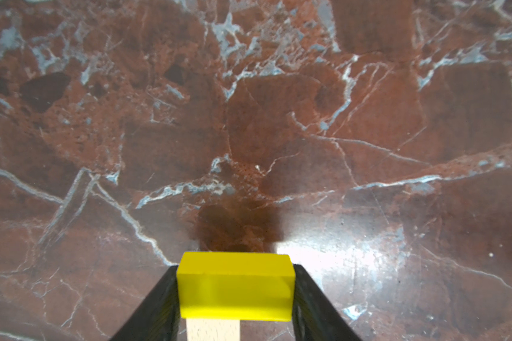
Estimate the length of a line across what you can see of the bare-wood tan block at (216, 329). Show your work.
Real span ≈ 2.9 cm
Edges: (186, 329), (240, 329)
Apparent span = 240 - 186 = 54 px
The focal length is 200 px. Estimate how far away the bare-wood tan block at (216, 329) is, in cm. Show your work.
Distance = focal length × real span / apparent span = 200 × 2.9 / 54 = 10.7 cm
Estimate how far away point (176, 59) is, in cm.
9.4
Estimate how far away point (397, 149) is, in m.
0.098
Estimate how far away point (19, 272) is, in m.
0.123
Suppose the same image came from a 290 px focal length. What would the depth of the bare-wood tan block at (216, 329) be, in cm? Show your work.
Distance = focal length × real span / apparent span = 290 × 2.9 / 54 = 15.6 cm
